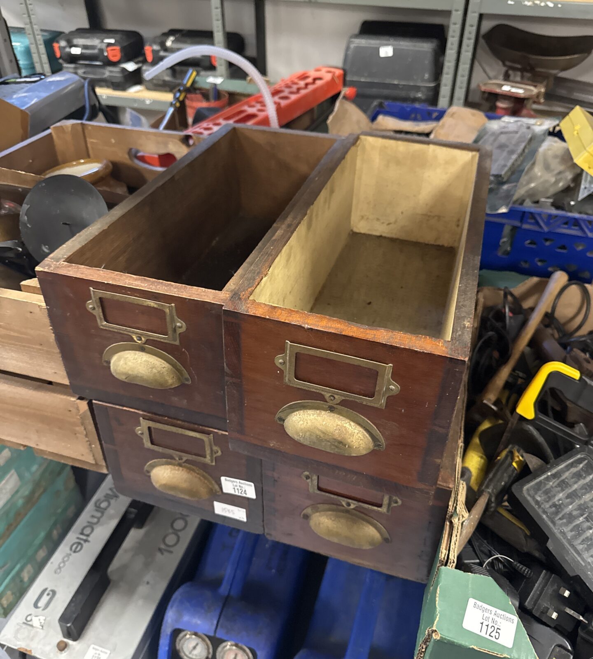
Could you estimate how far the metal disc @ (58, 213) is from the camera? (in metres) 1.139
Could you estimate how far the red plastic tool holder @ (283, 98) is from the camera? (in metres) 1.728
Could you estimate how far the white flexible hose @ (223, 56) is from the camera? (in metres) 1.432
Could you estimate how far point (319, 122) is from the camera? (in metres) 1.889
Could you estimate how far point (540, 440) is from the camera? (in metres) 1.178
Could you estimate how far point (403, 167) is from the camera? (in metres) 1.323
